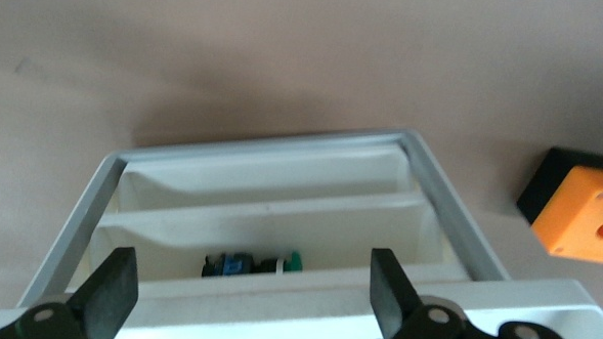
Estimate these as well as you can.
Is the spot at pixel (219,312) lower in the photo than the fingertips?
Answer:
Yes.
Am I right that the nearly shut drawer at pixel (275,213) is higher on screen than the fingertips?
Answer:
Yes.
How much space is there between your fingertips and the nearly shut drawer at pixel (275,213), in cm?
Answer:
About 13.0 centimetres.
